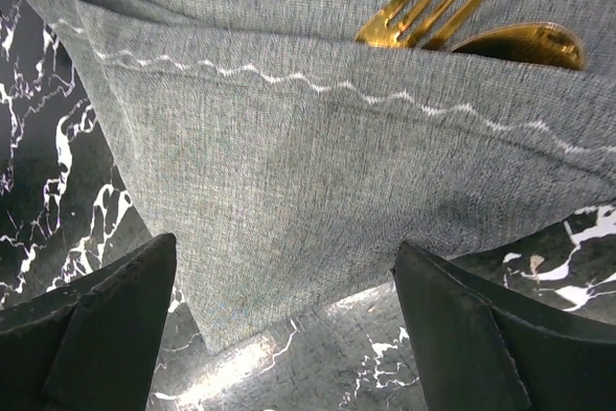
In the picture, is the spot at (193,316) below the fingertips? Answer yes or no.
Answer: Yes.
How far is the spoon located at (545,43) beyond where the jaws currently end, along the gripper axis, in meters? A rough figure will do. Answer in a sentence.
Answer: Along the gripper's pointing direction, the spoon located at (545,43) lies ahead of the fingertips by 0.03 m.
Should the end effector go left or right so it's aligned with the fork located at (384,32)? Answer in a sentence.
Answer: Measured against the claw, the fork located at (384,32) lies right.
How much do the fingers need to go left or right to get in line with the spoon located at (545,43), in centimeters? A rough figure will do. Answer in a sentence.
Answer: The left-right offset of the spoon located at (545,43) with respect to the end effector is 8 cm right.
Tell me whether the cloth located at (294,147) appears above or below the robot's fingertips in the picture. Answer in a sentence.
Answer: The cloth located at (294,147) appears above the robot's fingertips in the picture.
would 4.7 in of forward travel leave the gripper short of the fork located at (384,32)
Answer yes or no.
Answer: No.
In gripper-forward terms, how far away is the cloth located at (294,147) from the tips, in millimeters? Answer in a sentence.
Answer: Measured along the approach axis, the fingertips are short of the cloth located at (294,147) by 48 mm.
